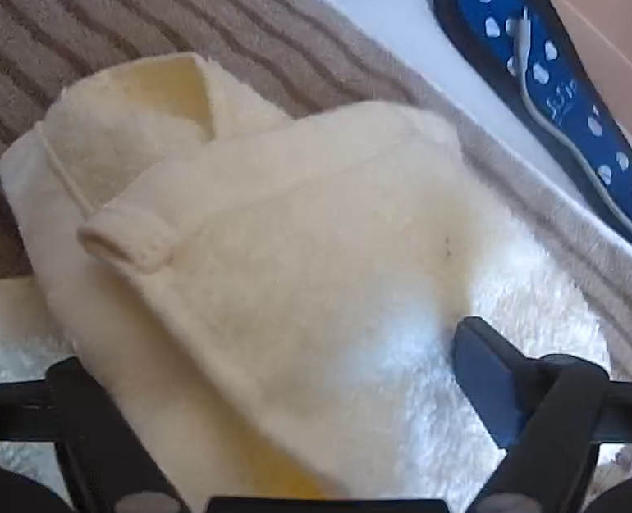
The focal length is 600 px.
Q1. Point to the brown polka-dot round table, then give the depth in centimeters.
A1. No brown polka-dot round table visible

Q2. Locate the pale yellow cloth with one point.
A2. (245, 233)

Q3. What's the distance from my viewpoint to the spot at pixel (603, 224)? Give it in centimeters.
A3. ~24.1cm

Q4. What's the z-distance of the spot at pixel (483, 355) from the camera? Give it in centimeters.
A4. ~11.5cm

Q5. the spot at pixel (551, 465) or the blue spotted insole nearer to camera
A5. The spot at pixel (551, 465)

